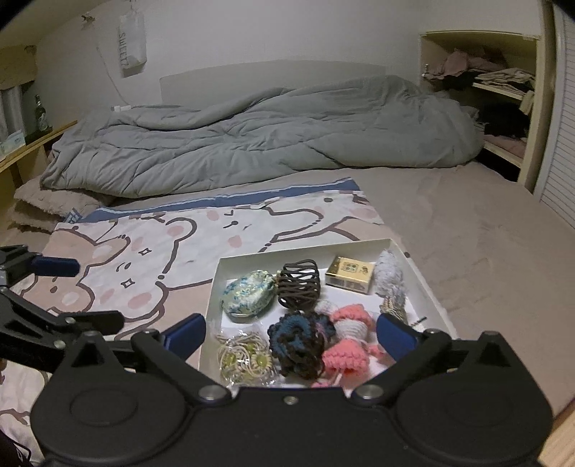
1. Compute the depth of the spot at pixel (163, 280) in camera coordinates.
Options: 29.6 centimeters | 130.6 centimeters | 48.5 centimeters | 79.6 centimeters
48.5 centimeters
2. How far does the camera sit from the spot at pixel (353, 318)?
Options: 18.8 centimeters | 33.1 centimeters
33.1 centimeters
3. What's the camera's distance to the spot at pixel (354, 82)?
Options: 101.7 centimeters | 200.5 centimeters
101.7 centimeters
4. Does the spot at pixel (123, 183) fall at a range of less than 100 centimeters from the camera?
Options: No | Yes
Yes
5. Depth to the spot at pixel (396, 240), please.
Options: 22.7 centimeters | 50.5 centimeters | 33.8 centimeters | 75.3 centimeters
50.5 centimeters
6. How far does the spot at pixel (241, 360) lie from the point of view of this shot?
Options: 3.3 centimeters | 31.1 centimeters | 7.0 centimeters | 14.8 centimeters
31.1 centimeters
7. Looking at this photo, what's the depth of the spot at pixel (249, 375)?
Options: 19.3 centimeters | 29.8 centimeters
29.8 centimeters
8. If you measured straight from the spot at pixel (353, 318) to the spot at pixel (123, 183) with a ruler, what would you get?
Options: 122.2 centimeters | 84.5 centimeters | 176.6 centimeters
84.5 centimeters
